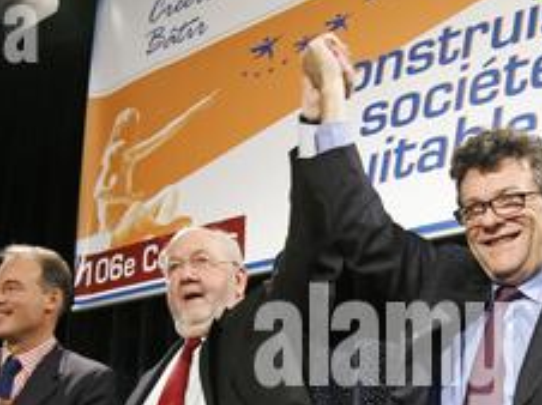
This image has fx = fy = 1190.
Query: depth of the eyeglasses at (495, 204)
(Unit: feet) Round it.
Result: 8
